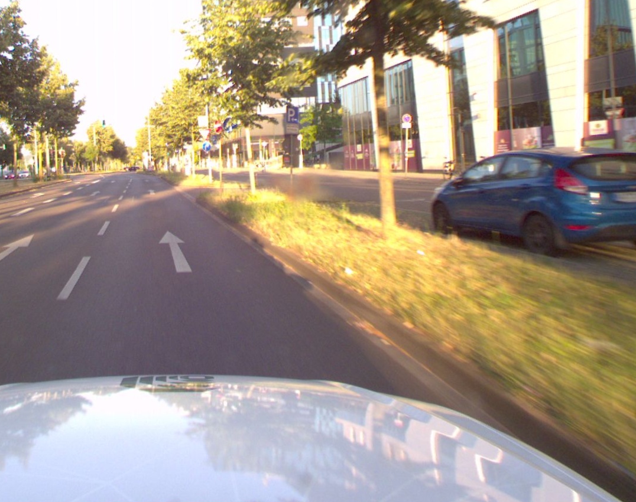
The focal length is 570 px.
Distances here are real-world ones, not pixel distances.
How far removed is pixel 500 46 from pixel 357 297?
83.9ft

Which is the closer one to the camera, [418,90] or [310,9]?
[310,9]

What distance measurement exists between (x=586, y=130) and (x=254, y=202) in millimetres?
14965

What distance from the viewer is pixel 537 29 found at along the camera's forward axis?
2600 cm

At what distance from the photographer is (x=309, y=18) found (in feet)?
33.9

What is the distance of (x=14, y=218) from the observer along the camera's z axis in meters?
15.3

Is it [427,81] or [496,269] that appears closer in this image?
[496,269]

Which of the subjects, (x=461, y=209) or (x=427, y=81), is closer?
(x=461, y=209)

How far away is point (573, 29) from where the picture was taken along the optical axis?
24103 mm

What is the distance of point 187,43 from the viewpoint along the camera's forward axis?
16.7m

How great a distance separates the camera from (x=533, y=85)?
26824 millimetres

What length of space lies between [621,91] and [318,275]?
19408 mm

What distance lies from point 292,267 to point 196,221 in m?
6.82

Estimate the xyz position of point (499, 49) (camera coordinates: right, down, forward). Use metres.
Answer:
(7.99, -9.23, 28.48)

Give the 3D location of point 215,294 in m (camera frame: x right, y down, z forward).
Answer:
(-1.21, 0.51, 6.67)

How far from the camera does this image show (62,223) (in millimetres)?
13856

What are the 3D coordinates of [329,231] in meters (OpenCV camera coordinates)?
(0.10, -0.33, 10.41)

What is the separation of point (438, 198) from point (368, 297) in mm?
5378

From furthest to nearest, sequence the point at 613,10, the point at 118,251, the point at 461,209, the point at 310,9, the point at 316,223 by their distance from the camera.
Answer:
1. the point at 613,10
2. the point at 316,223
3. the point at 461,209
4. the point at 118,251
5. the point at 310,9

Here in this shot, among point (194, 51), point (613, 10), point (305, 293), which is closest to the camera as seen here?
point (305, 293)

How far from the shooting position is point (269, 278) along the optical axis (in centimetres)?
771

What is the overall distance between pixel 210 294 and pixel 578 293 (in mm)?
3490

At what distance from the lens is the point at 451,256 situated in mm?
7650
